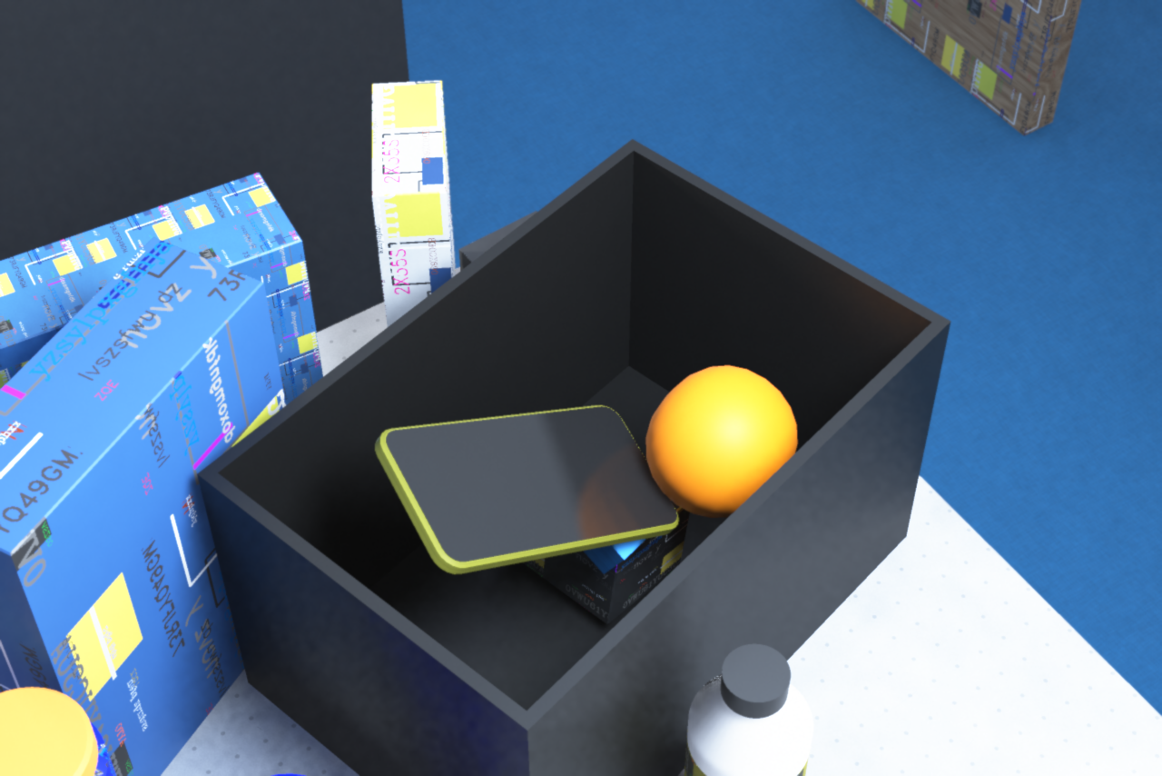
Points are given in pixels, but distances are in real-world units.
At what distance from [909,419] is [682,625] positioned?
0.583 ft

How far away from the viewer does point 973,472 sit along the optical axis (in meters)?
2.272

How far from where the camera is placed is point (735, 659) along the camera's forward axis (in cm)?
83.0

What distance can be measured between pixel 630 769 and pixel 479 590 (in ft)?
0.545

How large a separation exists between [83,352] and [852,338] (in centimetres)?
37.7

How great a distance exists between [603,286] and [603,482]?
0.161m

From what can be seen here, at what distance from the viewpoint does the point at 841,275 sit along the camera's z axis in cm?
93.7

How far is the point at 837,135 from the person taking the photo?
8.775ft

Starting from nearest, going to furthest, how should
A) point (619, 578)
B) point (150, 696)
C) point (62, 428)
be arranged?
1. point (62, 428)
2. point (150, 696)
3. point (619, 578)

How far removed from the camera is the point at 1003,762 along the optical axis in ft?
3.102

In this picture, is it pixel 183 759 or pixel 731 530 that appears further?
pixel 183 759

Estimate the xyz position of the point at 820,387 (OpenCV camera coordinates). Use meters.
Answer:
(0.126, 0.000, 1.002)

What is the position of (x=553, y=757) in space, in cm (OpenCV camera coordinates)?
(-1.2, 15.5, 79.9)

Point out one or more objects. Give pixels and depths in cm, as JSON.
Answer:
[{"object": "bottle", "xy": [749, 720], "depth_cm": 82.8}]

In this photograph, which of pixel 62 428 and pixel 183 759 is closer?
pixel 62 428

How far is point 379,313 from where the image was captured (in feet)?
3.778

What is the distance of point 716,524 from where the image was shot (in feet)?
3.414

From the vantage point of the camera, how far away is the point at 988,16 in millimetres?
2623
